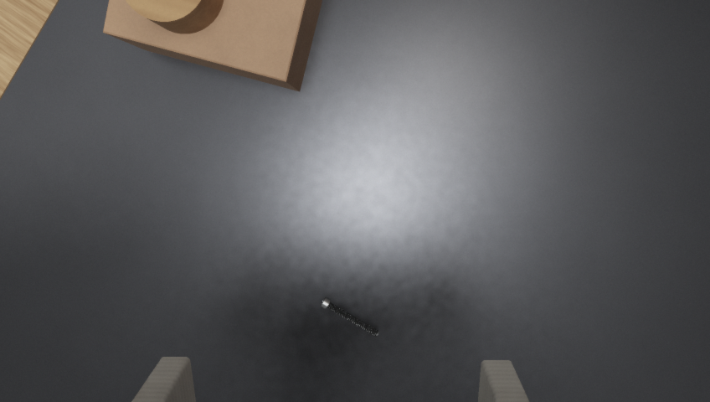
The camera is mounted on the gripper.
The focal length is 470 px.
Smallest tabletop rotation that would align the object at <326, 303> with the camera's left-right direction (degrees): 31
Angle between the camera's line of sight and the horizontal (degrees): 83
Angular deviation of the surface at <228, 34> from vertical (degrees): 90
